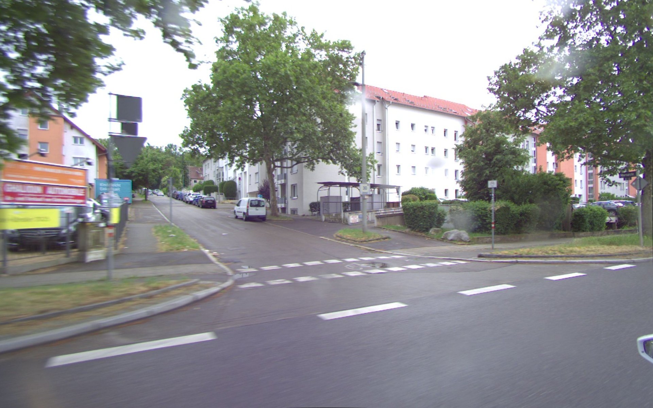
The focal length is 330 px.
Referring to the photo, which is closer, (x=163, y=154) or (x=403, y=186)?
(x=403, y=186)

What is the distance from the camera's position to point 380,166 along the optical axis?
136 ft

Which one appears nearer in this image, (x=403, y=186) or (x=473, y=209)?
(x=473, y=209)

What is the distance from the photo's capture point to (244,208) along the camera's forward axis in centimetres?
2615

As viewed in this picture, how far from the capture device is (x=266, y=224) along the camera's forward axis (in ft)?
75.8

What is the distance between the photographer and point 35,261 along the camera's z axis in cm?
895

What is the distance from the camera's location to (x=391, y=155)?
41.5 metres

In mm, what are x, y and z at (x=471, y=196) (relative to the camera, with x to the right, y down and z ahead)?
(10139, -671, 23767)

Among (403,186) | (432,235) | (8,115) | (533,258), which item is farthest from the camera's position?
(403,186)

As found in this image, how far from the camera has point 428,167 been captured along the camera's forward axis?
147 ft

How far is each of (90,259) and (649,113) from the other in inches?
749

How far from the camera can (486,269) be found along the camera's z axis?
8.76m

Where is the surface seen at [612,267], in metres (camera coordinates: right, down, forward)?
(7.49, 1.55, 8.85)

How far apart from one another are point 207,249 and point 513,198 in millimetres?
18318

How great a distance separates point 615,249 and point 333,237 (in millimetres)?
11088

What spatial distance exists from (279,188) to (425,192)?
16.9 metres

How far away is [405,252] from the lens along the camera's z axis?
12966mm

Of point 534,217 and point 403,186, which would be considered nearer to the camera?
point 534,217

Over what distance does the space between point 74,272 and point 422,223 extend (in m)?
15.7

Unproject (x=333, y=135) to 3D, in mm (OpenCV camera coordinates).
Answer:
(344, -5160, 25476)

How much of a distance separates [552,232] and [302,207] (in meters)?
21.5

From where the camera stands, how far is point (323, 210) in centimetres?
2982

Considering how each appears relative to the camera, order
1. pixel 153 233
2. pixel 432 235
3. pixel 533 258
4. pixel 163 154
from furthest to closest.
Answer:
pixel 163 154
pixel 432 235
pixel 153 233
pixel 533 258
